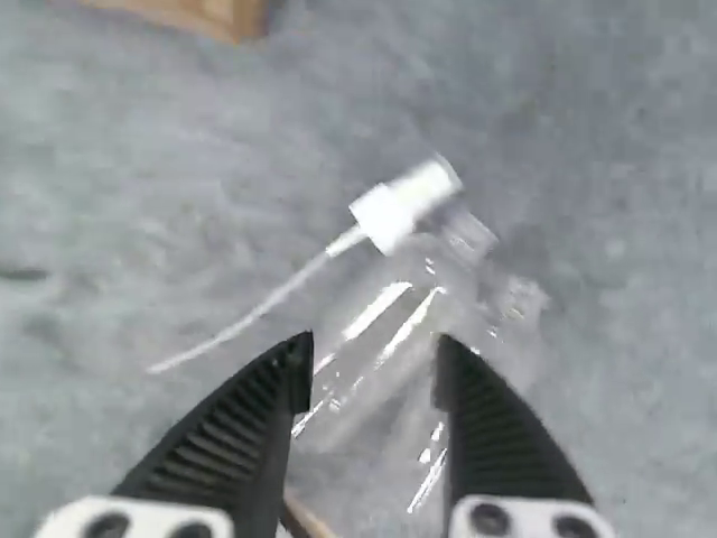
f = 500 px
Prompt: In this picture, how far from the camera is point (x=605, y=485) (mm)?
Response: The camera is 256 millimetres from point (x=605, y=485).

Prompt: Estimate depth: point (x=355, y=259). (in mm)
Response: I'd estimate 220 millimetres.

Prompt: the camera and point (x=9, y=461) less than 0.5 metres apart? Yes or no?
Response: Yes

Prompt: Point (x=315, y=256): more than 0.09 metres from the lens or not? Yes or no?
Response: Yes

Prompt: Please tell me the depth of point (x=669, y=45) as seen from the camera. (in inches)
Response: I'd say 7.8 inches.

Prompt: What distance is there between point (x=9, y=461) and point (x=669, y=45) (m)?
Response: Estimated: 0.348 metres.

